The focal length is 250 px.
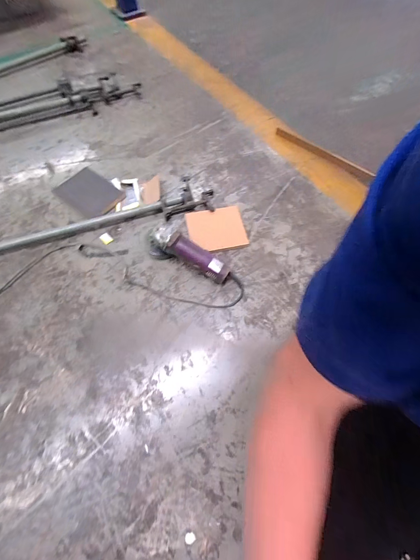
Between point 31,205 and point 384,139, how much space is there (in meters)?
1.409

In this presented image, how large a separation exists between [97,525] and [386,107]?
6.326 feet

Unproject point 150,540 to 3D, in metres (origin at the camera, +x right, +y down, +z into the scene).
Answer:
(-0.125, 0.544, 0.520)

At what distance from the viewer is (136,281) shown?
0.758 meters

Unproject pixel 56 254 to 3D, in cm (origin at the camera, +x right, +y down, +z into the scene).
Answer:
(-49.0, -8.1, 78.6)

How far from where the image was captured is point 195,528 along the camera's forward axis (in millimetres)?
531

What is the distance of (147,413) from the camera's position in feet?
2.019

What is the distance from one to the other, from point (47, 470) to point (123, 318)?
374mm

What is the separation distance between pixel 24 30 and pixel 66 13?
0.807 ft

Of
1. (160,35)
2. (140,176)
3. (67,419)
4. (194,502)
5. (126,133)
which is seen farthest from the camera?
(160,35)

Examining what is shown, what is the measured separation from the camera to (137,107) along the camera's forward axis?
3.634 ft

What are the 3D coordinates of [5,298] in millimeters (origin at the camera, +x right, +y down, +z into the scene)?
(-605, 54, 729)

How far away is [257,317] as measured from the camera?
71.9 cm

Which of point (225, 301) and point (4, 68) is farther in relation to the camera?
point (4, 68)

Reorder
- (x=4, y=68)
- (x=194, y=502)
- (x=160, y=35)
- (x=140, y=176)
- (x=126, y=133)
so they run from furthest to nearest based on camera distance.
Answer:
(x=160, y=35) → (x=4, y=68) → (x=126, y=133) → (x=140, y=176) → (x=194, y=502)

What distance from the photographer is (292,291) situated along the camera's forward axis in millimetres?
757

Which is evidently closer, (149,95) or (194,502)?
(194,502)

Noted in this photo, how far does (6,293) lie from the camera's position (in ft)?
2.416

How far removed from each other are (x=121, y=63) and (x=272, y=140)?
93.4 centimetres

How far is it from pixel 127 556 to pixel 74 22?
2.304 m

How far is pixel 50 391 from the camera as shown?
24.78 inches

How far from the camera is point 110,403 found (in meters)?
0.624

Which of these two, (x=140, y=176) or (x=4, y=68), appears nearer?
(x=140, y=176)
